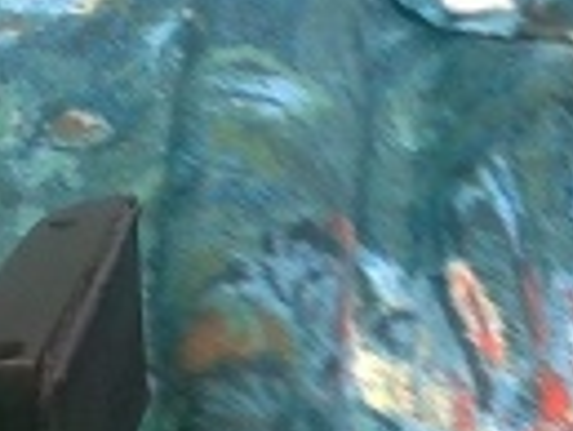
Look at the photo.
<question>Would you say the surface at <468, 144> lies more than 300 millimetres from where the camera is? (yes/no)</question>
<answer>no</answer>
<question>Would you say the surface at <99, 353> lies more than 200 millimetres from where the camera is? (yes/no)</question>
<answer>no</answer>
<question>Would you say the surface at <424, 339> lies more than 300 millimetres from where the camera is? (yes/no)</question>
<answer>no</answer>
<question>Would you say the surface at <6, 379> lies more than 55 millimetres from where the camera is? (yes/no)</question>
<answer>yes</answer>
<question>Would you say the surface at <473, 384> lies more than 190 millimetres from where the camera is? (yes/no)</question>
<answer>no</answer>
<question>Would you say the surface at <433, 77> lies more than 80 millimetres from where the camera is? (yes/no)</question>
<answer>yes</answer>
